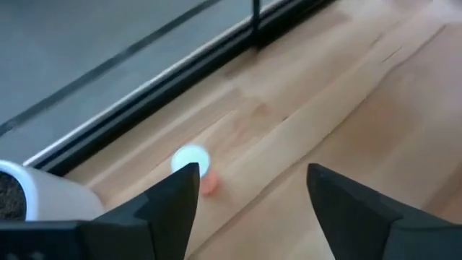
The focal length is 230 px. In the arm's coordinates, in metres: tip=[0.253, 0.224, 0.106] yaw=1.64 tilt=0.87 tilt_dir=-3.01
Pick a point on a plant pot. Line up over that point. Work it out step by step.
Plant pot: pixel (29, 206)
Going straight down, the gripper lands at: (254, 213)
Gap right in the image ≈ -0.130 m
Gap up in the image ≈ -0.008 m, after correcting for the viewing angle (in raw pixels, the point is above the landing spot)
Image right, in the arm's axes = (cos(yaw), sin(yaw)) = (cos(1.64), sin(1.64)) = (-0.069, 0.998)
Image up, in the arm's axes = (-sin(yaw), cos(yaw)) = (-0.998, -0.069)
Move = gap right × image right + gap up × image up = -0.130 × (-0.069, 0.998) + (-0.008) × (-0.998, -0.069) = (0.017, -0.129) m
New position = tip + move = (0.253, 0.224) + (0.017, -0.129) = (0.270, 0.095) m
Length of the move = √(0.017² + (-0.129)²) = 0.130 m
Lined up before moving (within 0.02 m)? 0.130 ≥ 0.02, so no
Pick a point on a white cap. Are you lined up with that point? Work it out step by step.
White cap: pixel (189, 154)
Going straight down, the gripper lands at: (254, 213)
Gap right in the image ≈ -0.040 m
Gap up in the image ≈ 0.026 m
Image right, in the arm's axes = (cos(yaw), sin(yaw)) = (cos(1.64), sin(1.64)) = (-0.069, 0.998)
Image up, in the arm's axes = (-sin(yaw), cos(yaw)) = (-0.998, -0.069)
Move = gap right × image right + gap up × image up = -0.040 × (-0.069, 0.998) + 0.026 × (-0.998, -0.069) = (-0.023, -0.042) m
New position = tip + move = (0.253, 0.224) + (-0.023, -0.042) = (0.230, 0.182) m
Length of the move = √((-0.023)² + (-0.042)²) = 0.048 m
Lined up (within 0.02 m)? 0.048 ≥ 0.02, so no
